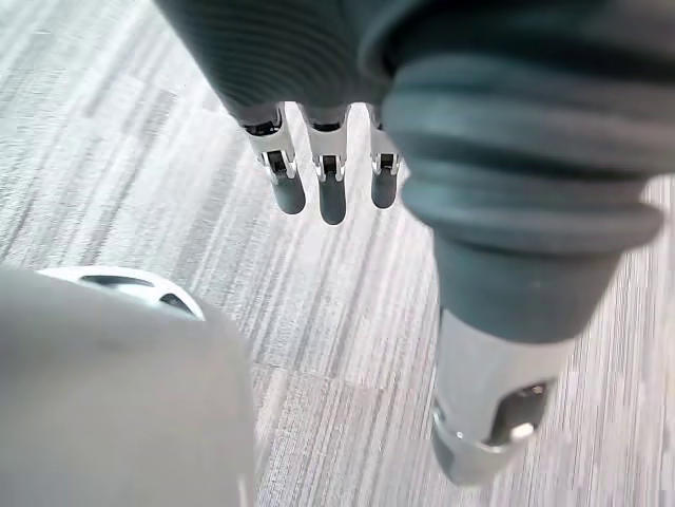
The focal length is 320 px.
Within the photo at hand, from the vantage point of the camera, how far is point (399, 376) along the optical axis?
0.60 m

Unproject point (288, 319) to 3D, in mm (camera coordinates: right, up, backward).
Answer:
(-97, -94, -531)

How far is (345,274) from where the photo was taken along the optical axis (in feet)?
1.91

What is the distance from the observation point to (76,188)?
17.21 inches

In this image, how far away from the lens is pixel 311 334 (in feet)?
1.78

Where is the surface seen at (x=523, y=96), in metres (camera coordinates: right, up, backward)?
(0.026, 0.025, -0.047)

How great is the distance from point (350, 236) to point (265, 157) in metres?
0.46

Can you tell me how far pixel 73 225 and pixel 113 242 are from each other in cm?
5.1

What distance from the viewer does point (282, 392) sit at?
0.51 meters

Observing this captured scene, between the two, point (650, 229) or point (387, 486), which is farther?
point (387, 486)

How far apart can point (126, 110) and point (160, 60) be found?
10.2 cm

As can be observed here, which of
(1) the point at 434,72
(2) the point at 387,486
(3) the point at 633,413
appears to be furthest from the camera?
(3) the point at 633,413

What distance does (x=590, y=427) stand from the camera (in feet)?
2.62

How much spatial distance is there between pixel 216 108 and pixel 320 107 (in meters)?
0.53

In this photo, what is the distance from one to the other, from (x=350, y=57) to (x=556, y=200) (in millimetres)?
47

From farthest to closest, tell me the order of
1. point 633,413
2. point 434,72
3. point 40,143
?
point 633,413
point 40,143
point 434,72

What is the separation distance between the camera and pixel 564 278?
0.183 feet

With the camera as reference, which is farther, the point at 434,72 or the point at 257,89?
the point at 257,89

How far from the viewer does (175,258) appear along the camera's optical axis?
18.70 inches

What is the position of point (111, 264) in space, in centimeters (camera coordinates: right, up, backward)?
(-32.7, -0.2, -44.3)

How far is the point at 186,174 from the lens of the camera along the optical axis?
0.49m

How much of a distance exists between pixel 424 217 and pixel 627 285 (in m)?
1.20

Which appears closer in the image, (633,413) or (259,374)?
(259,374)
